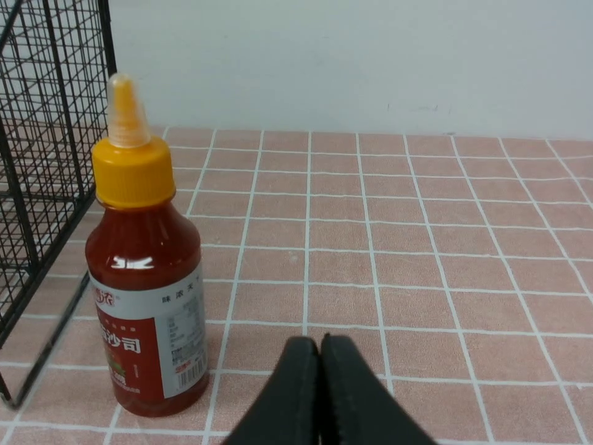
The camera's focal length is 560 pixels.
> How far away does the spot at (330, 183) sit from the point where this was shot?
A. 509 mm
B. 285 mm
A. 509 mm
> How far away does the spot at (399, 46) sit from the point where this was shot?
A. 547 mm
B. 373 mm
A. 547 mm
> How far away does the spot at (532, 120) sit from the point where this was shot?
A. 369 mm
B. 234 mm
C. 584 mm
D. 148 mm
C. 584 mm
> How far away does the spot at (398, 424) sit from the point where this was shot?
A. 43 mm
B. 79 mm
B. 79 mm
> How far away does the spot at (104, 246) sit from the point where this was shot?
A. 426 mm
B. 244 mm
B. 244 mm
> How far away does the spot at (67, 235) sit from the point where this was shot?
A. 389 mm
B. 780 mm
A. 389 mm
